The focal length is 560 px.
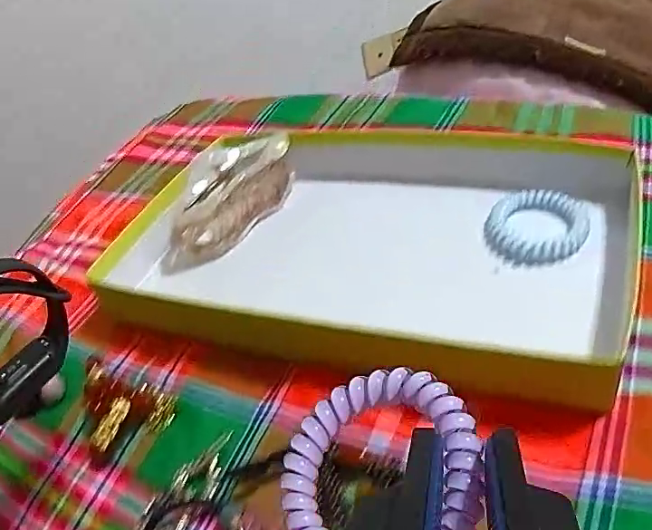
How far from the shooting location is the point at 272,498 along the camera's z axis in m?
0.202

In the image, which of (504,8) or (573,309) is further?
(504,8)

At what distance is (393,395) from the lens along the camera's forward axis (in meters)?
0.137

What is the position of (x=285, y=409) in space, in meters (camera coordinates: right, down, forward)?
(-0.019, 0.061, 0.233)

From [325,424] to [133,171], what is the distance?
1.287 feet

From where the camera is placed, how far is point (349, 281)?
0.284m

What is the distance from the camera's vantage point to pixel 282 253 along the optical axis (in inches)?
12.48

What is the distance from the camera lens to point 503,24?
1.573 feet

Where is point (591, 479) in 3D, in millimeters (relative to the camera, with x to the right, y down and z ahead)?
(91, 76, 169)

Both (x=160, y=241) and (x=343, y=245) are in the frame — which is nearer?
(x=343, y=245)

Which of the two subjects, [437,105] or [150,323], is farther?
[437,105]

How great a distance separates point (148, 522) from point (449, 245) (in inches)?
7.75

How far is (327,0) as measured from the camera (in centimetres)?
111.1

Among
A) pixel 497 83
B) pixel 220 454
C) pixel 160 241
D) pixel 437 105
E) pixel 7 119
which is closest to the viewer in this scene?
pixel 220 454

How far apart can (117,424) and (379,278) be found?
0.480ft

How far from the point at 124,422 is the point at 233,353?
6.5 centimetres

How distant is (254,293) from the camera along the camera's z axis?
0.976 ft

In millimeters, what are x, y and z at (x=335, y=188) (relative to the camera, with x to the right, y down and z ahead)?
(5, -48, 354)

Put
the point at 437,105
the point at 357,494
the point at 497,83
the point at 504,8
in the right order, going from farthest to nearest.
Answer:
the point at 504,8, the point at 497,83, the point at 437,105, the point at 357,494

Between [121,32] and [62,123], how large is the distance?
18.8 centimetres

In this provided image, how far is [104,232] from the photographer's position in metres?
0.401

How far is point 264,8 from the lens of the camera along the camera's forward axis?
1.042 meters

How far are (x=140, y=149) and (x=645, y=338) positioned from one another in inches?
17.52
